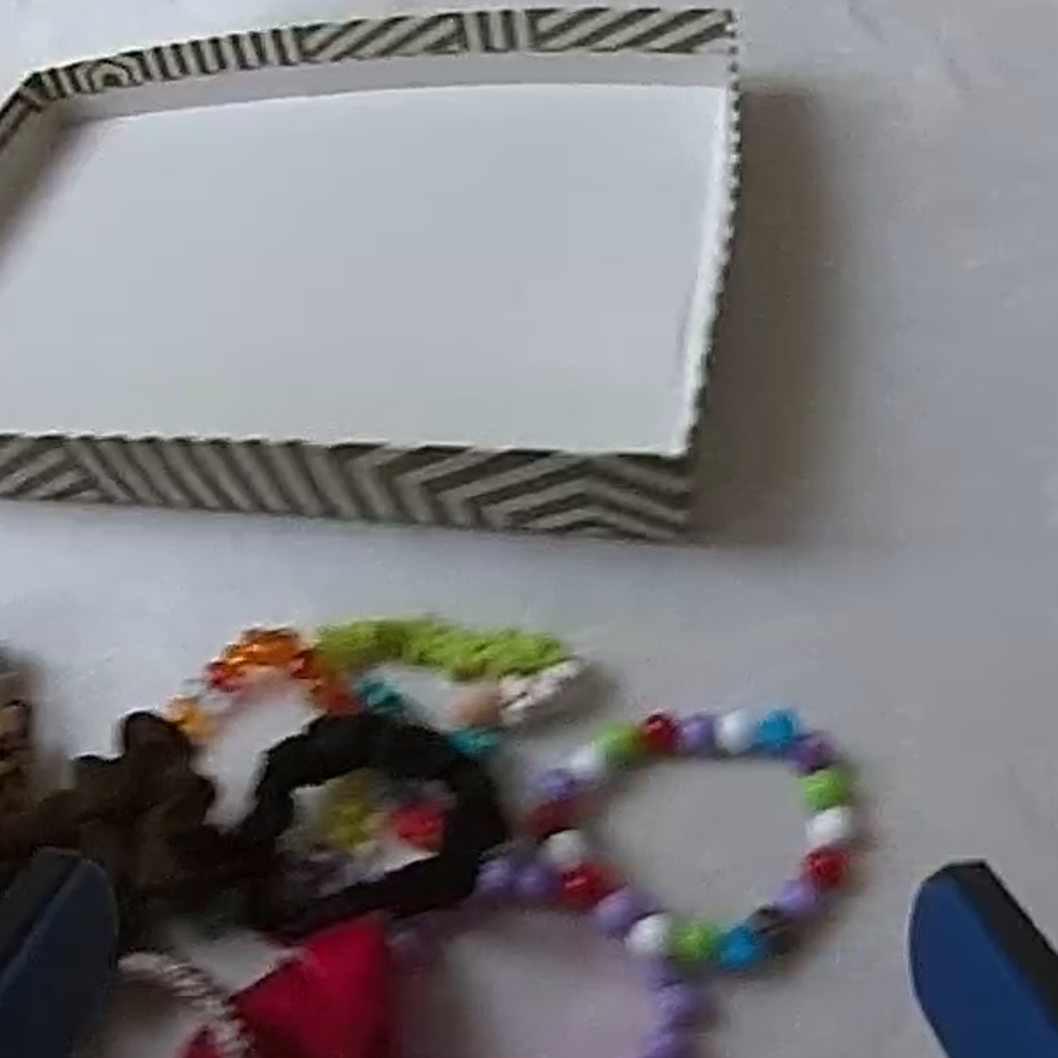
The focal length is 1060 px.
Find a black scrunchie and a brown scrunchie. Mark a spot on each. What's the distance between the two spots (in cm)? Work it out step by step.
Black scrunchie: at (335, 746), depth ~ 23.6 cm
Brown scrunchie: at (133, 815), depth ~ 22.8 cm
Difference across the image ~ 5.0 cm
Depth difference = 23.6 - 22.8 = 0.8 cm
Total distance = sqrt(difference across the image**2 + depth difference**2) = sqrt(5.0**2 + 0.8**2) = 5.1 cm
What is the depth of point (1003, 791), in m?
0.224
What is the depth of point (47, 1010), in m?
0.093
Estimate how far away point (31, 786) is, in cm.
26.5
